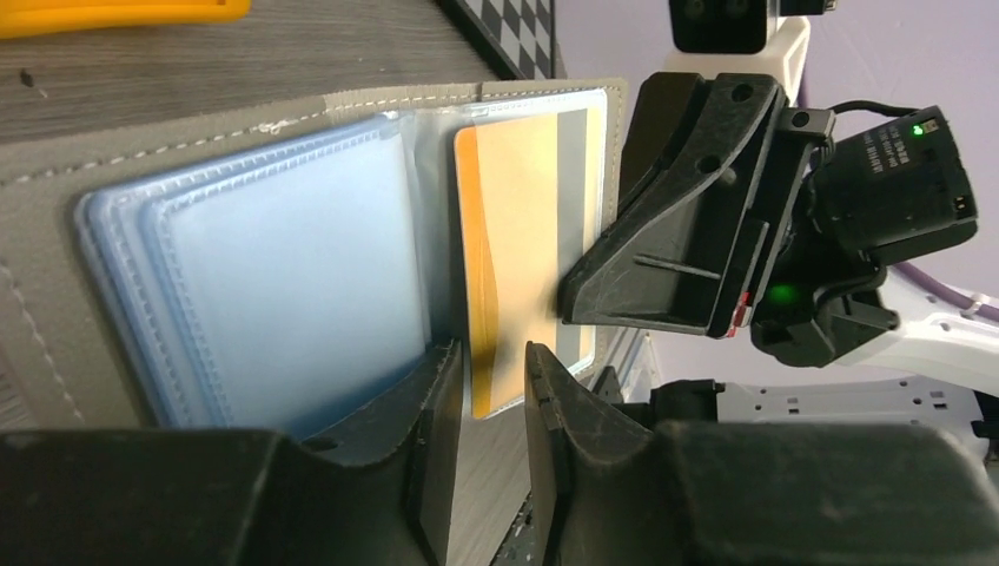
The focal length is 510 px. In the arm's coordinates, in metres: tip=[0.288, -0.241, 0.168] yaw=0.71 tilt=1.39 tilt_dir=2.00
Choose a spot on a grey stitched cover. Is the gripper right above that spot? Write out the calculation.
Grey stitched cover: pixel (71, 271)
Spot straight below the gripper: (488, 346)
Gap right in the image ≈ -0.098 m
Gap up in the image ≈ -0.010 m (measured in the arm's xy plane; from this camera angle, the point appears above the landing spot)
Image right, in the arm's axes = (cos(yaw), sin(yaw)) = (cos(0.71), sin(0.71)) = (0.758, 0.652)
Image up, in the arm's axes = (-sin(yaw), cos(yaw)) = (-0.652, 0.758)
Move = gap right × image right + gap up × image up = -0.098 × (0.758, 0.652) + (-0.010) × (-0.652, 0.758) = (-0.068, -0.071) m
New position = tip + move = (0.288, -0.241) + (-0.068, -0.071) = (0.220, -0.312) m
Length of the move = √((-0.068)² + (-0.071)²) = 0.098 m
Lined up (within 0.02 m)? 0.098 ≥ 0.02, so no
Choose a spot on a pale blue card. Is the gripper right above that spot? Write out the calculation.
Pale blue card: pixel (295, 283)
Spot straight below the gripper: (488, 346)
Gap right in the image ≈ -0.067 m
Gap up in the image ≈ -0.003 m
Image right, in the arm's axes = (cos(yaw), sin(yaw)) = (cos(0.71), sin(0.71)) = (0.758, 0.652)
Image up, in the arm's axes = (-sin(yaw), cos(yaw)) = (-0.652, 0.758)
Move = gap right × image right + gap up × image up = -0.067 × (0.758, 0.652) + (-0.003) × (-0.652, 0.758) = (-0.049, -0.046) m
New position = tip + move = (0.288, -0.241) + (-0.049, -0.046) = (0.239, -0.287) m
Length of the move = √((-0.049)² + (-0.046)²) = 0.067 m
Lined up (within 0.02 m)? 0.067 ≥ 0.02, so no
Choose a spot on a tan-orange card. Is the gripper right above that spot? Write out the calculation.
Tan-orange card: pixel (518, 236)
Spot straight below the gripper: (488, 346)
Gap right in the image ≈ -0.013 m (measured in the arm's xy plane; from this camera angle, the point appears right of the landing spot)
Gap up in the image ≈ 0.025 m
Image right, in the arm's axes = (cos(yaw), sin(yaw)) = (cos(0.71), sin(0.71)) = (0.758, 0.652)
Image up, in the arm's axes = (-sin(yaw), cos(yaw)) = (-0.652, 0.758)
Move = gap right × image right + gap up × image up = -0.013 × (0.758, 0.652) + 0.025 × (-0.652, 0.758) = (-0.026, 0.010) m
New position = tip + move = (0.288, -0.241) + (-0.026, 0.010) = (0.262, -0.231) m
Length of the move = √((-0.026)² + 0.010²) = 0.028 m
Lined up (within 0.02 m)? 0.028 ≥ 0.02, so no
